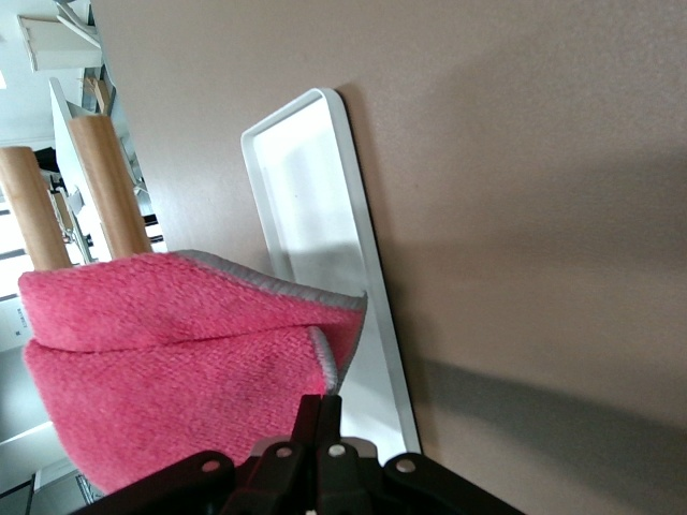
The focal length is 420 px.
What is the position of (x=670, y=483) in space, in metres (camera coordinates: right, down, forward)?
(0.093, 0.063, 0.118)

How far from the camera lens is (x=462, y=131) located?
0.457 ft

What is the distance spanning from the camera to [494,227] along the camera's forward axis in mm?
140

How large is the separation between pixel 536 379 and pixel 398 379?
0.251 ft

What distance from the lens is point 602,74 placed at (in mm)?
101

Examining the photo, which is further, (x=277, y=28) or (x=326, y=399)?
(x=277, y=28)

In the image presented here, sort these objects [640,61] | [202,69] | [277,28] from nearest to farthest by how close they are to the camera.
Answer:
[640,61] < [277,28] < [202,69]

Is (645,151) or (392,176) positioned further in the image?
(392,176)

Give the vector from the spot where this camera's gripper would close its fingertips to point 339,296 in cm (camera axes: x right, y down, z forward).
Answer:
(0.7, -4.8, 0.2)

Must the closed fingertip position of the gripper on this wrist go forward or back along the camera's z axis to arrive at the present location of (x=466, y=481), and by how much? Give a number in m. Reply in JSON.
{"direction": "back", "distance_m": 0.061}

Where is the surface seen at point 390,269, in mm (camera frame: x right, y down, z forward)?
(20, 4, 193)

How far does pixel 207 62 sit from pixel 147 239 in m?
0.18

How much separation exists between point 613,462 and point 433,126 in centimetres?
12.6

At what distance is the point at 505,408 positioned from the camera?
161 millimetres

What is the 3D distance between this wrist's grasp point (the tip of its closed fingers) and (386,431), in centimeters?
8.5

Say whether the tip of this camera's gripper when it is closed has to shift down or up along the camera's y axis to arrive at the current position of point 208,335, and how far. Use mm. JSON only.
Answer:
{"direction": "up", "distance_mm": 34}

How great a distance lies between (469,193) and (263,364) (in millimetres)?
97

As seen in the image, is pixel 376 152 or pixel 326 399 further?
pixel 376 152

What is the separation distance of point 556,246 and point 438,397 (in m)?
0.10

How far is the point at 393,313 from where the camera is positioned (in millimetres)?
202

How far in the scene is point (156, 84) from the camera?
400 millimetres

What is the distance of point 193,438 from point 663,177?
17.4 centimetres

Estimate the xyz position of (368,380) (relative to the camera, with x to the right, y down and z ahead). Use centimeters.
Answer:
(1.2, 6.7, 23.4)

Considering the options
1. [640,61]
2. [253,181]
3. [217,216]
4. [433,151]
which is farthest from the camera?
[217,216]

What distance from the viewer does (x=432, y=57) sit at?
14.0cm

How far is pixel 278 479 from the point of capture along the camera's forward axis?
0.335 feet

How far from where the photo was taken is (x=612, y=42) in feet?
0.32
